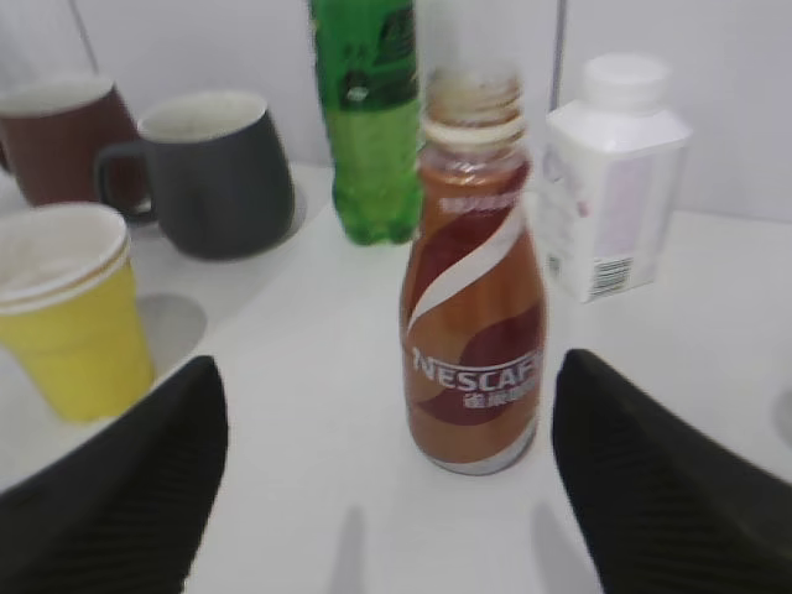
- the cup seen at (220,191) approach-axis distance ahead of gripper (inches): 12.0
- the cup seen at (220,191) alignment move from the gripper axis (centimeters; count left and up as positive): (+11.2, -4.7)
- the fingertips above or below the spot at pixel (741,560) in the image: above
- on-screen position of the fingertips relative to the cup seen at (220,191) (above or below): below
